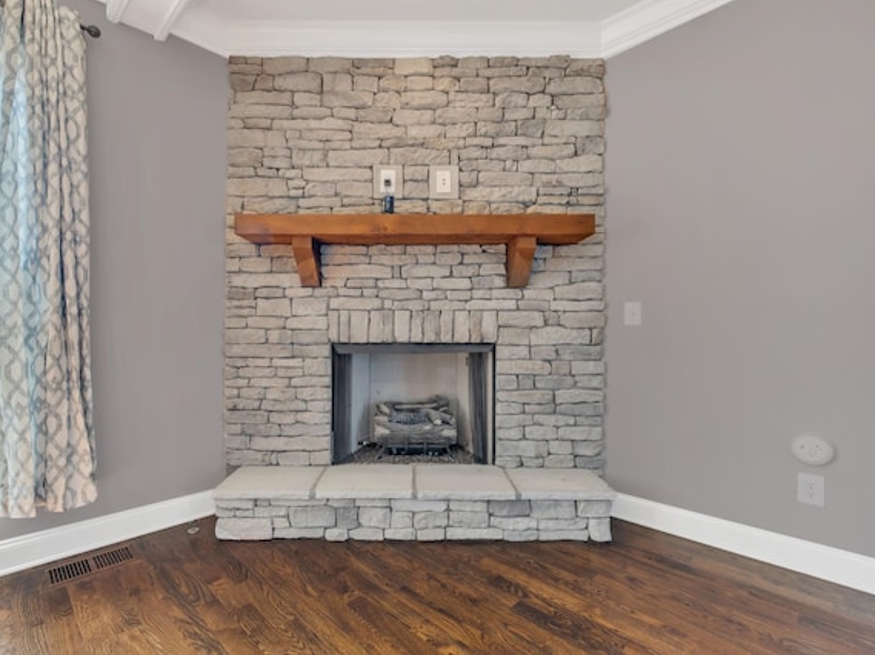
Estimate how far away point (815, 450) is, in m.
1.689
